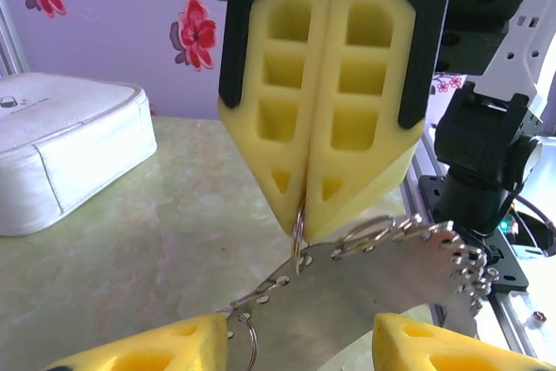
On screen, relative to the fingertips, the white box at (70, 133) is higher.
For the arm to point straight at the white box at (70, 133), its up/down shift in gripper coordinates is 6.9 centimeters down.
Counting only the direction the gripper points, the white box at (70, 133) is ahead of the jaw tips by 31.2 centimeters.
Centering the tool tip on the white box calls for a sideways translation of 25.6 centimeters to the left.
